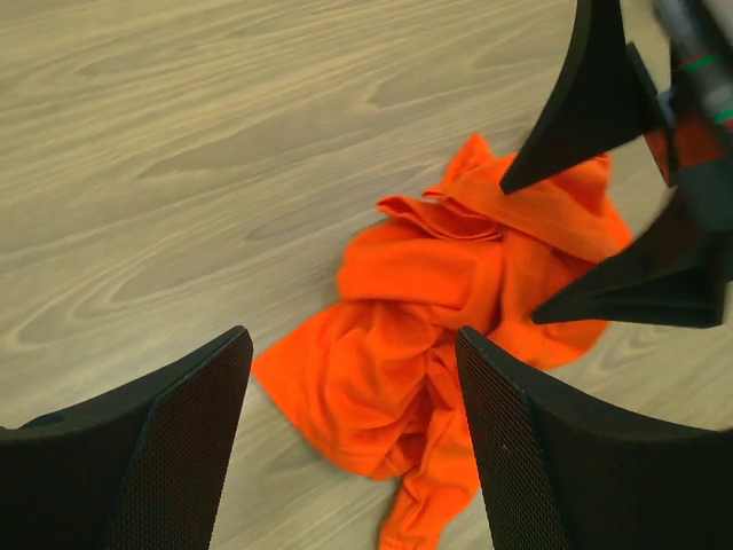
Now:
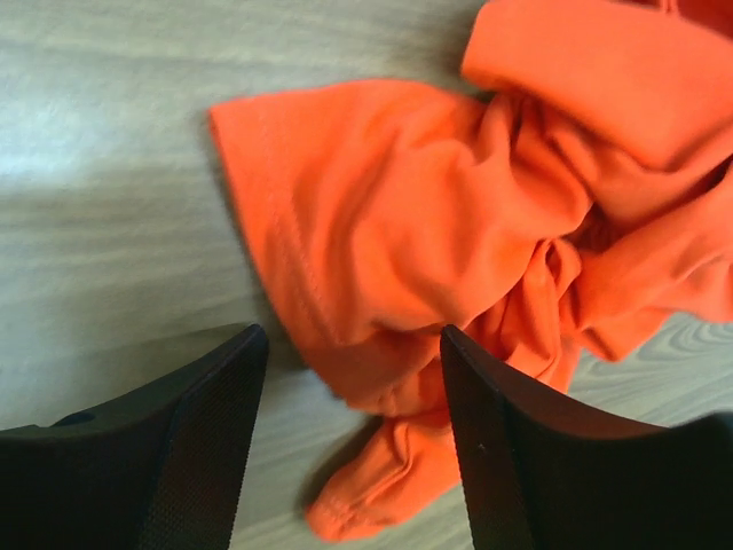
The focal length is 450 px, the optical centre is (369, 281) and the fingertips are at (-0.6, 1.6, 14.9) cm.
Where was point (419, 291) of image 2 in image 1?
[367, 405]
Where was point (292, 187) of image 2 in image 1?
[294, 381]
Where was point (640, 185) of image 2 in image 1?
[451, 314]
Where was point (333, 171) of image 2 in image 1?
[309, 366]
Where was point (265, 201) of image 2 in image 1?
[287, 393]
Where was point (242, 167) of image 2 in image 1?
[271, 383]
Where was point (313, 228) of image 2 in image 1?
[309, 397]
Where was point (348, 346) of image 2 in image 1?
[345, 447]
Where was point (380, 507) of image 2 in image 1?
[412, 533]
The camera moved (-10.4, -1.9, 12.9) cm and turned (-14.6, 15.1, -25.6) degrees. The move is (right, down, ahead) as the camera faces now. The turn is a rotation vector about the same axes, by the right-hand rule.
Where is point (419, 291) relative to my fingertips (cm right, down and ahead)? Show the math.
Same point in image 1: (367, 405)
Lens distortion: small
Without the rotation = (367, 405) rotated by (14.6, -15.1, 25.6) degrees = (221, 254)
Shift in x = 221 - 419 = -198 px
Pixels from centre = 221 - 369 = -148 px
Depth = (focal length * move right - pixels from centre * move ahead) / shift = (450 * (-10.4) - (-148) * 12.9) / (-198) = (-4680 - (-1909.2)) / (-198) = -2770.8 / (-198) = 14.0 cm
Right of the camera = (x - centre x) * depth / focal length = (419 - 369) * 14.0 / 450 = 1.6 cm
Down from the camera = (y - centre y) * depth / focal length = (291 - 281) * 14.0 / 450 = 0.3 cm
Offset = (right, down, depth) - fingertips = (1.6, 0.3, 14.0) - (-0.6, 1.6, 14.9) = (2.2, -1.3, -0.9) cm
Between the fingers? maybe
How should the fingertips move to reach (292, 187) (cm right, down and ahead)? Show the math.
Same point in image 1: (294, 381)
Lens distortion: small
Without the rotation = (294, 381) rotated by (14.6, -15.1, 25.6) degrees = (155, 199)
Shift in x = 155 - 292 = -137 px
Pixels from centre = 155 - 369 = -214 px
Depth = (focal length * move right - pixels from centre * move ahead) / shift = (450 * (-10.4) - (-214) * 12.9) / (-137) = (-4680 - (-2760.6)) / (-137) = -1919.4 / (-137) = 14.0 cm
Right of the camera = (x - centre x) * depth / focal length = (292 - 369) * 14.0 / 450 = -2.4 cm
Down from the camera = (y - centre y) * depth / focal length = (187 - 281) * 14.0 / 450 = -2.9 cm
Offset = (right, down, depth) - fingertips = (-2.4, -2.9, 14.0) - (-0.6, 1.6, 14.9) = (-1.8, -4.5, -0.9) cm
Between the fingers? no
